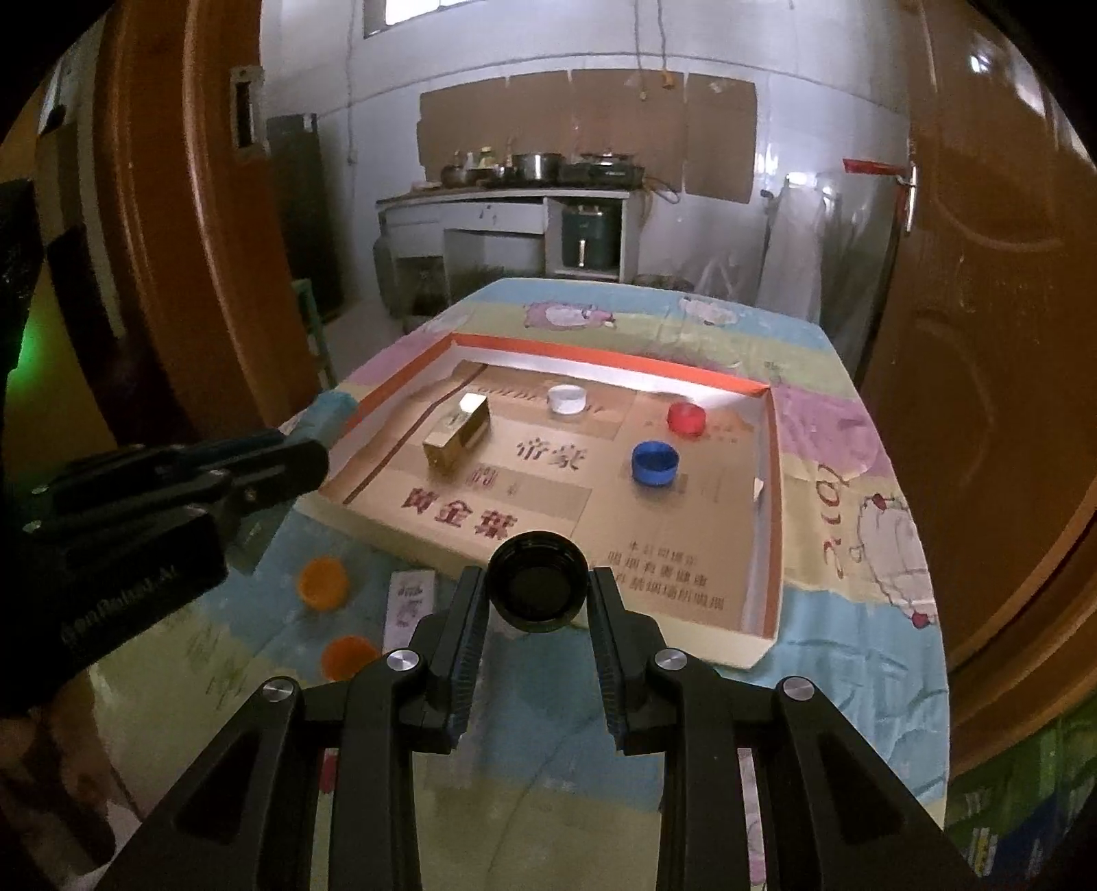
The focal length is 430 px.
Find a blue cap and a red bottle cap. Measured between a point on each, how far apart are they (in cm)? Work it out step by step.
Blue cap: pixel (653, 459), depth ~ 26.6 cm
Red bottle cap: pixel (683, 419), depth ~ 30.3 cm
Difference across the image ~ 4.7 cm
Depth difference = 30.3 - 26.6 = 3.7 cm
Distance = sqrt(difference across the image**2 + depth difference**2) = sqrt(4.7**2 + 3.7**2) = 6.0 cm
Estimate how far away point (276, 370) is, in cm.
32.8
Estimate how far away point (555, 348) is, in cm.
36.4
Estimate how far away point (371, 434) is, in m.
0.318
